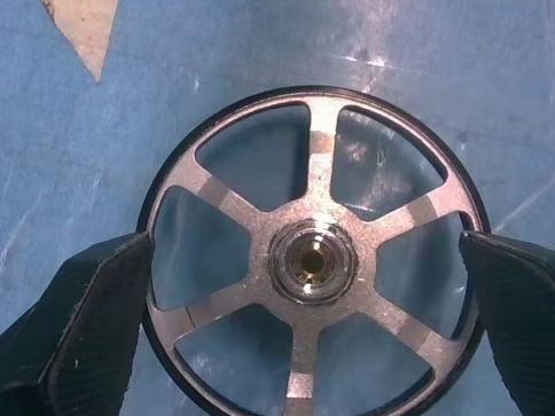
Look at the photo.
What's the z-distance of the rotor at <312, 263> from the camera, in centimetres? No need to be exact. Maybe 10 centimetres.
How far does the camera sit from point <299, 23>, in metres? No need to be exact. 0.13 metres.
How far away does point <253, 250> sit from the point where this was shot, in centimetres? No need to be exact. 10 centimetres or so.
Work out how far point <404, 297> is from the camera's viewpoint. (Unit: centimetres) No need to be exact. 13 centimetres, roughly.
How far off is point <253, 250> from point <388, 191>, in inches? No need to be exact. Approximately 2 inches.
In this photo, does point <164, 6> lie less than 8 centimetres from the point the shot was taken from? no
